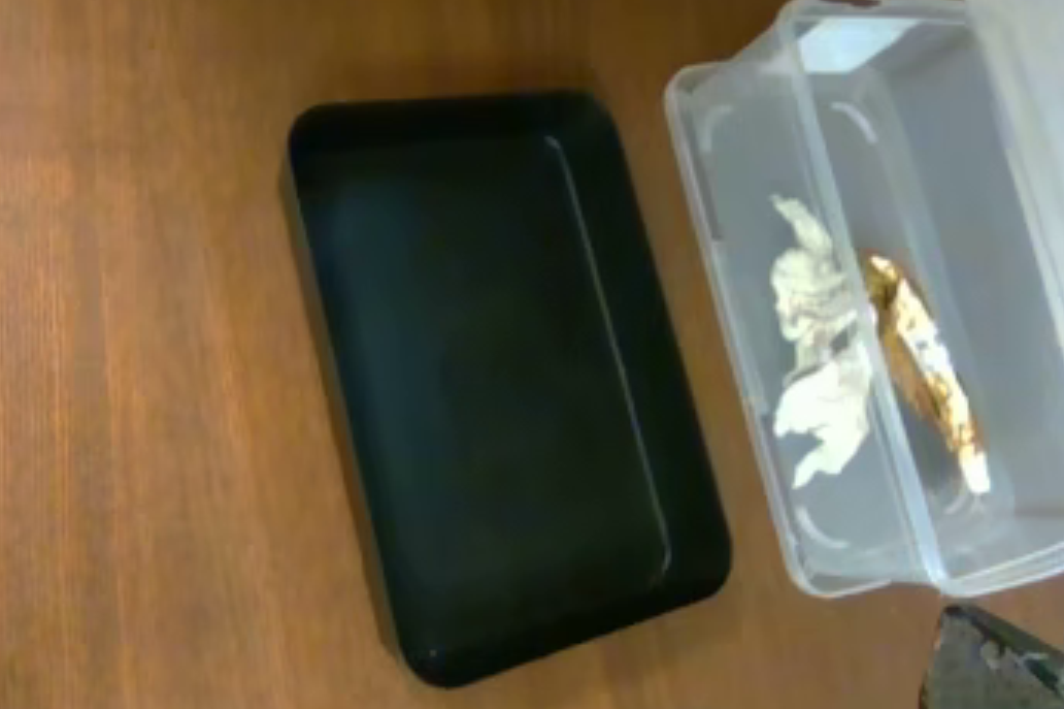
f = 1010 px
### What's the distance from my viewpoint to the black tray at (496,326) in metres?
0.521 m

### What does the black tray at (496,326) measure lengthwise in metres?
0.280 m

